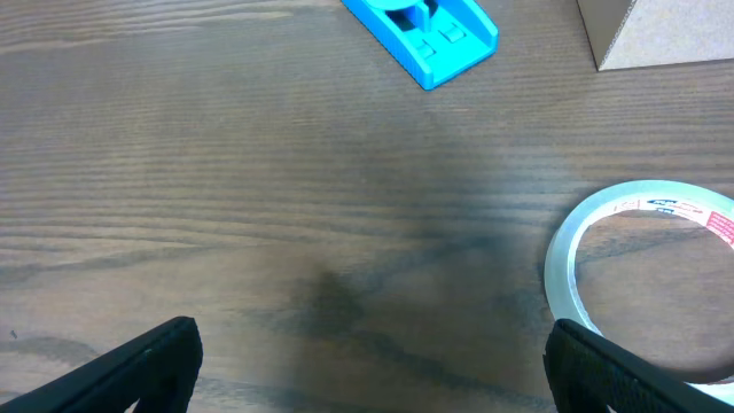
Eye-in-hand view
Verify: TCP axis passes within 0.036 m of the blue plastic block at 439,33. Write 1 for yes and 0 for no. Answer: 0
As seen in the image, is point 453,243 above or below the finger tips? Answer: Above
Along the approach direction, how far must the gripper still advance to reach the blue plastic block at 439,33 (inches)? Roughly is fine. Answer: 7 in
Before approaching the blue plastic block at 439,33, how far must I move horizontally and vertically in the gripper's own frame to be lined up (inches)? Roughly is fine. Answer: Right by 2 in, up by 3 in
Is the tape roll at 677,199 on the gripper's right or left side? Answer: Right
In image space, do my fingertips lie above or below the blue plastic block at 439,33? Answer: Below
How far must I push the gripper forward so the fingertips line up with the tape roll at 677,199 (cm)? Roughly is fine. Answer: 8 cm
